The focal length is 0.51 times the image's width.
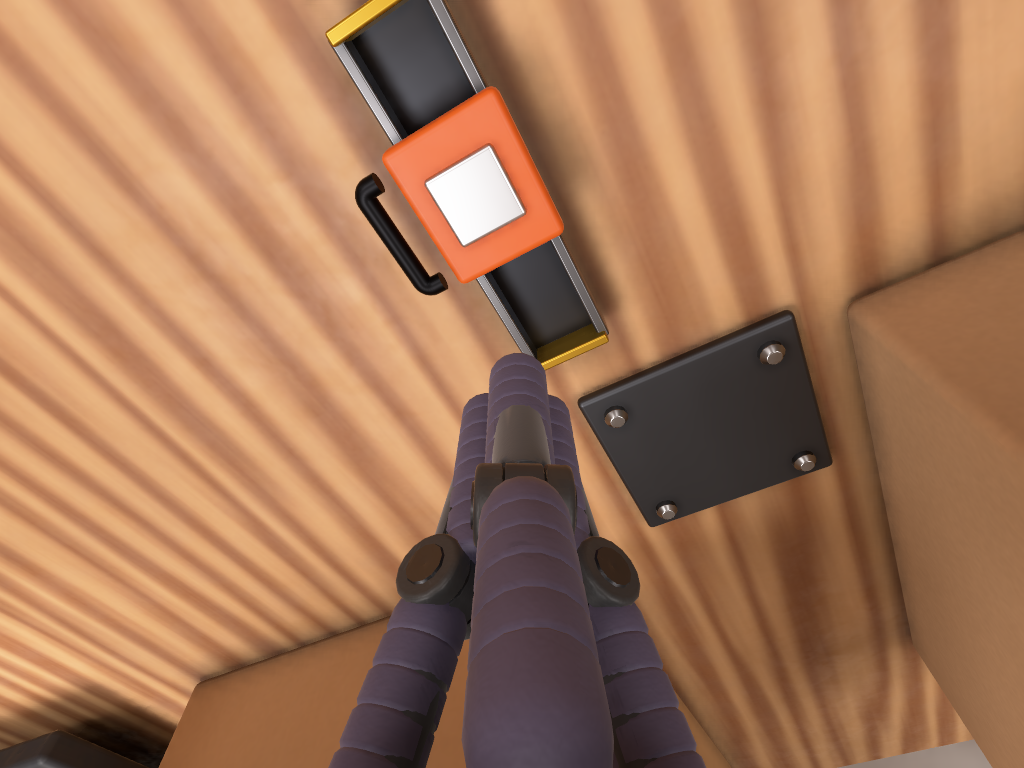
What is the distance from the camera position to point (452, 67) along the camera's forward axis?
0.309 m

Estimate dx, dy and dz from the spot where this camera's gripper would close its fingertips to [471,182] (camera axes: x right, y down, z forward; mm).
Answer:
(-24, -123, 173)

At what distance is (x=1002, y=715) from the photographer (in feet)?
1.528

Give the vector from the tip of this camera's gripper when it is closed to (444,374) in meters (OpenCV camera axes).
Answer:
(-0.057, -0.018, 0.313)

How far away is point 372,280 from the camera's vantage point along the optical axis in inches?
15.57

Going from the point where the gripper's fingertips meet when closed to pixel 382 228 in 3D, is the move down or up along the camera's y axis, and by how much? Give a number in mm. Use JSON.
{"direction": "up", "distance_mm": 100}

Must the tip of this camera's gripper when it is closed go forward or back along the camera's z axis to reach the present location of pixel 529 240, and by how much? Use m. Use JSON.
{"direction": "forward", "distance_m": 0.197}

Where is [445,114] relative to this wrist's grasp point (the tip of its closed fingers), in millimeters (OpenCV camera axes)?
(-37, -156, 161)

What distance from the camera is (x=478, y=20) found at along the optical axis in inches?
12.06

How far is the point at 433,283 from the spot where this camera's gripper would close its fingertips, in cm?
22.3

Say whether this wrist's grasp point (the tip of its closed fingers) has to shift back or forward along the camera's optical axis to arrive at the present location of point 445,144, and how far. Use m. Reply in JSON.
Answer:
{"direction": "forward", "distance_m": 0.165}

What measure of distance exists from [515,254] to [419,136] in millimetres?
85

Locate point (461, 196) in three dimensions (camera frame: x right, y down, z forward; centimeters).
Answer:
(-2.9, -10.7, 30.8)

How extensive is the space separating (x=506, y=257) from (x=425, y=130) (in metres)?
0.084

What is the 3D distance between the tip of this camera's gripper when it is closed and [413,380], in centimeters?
32.7

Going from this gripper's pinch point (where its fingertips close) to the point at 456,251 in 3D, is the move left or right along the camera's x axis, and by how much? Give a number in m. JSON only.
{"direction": "left", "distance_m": 0.035}

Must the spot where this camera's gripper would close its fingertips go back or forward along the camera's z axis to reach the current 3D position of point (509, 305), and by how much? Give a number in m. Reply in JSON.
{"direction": "forward", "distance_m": 0.261}

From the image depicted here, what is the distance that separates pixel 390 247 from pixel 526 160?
0.094m

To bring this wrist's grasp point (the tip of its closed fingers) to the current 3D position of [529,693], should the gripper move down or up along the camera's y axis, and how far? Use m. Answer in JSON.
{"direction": "down", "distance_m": 0.017}

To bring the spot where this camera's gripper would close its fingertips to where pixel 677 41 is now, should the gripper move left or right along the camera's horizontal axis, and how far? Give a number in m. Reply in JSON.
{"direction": "right", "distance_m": 0.095}
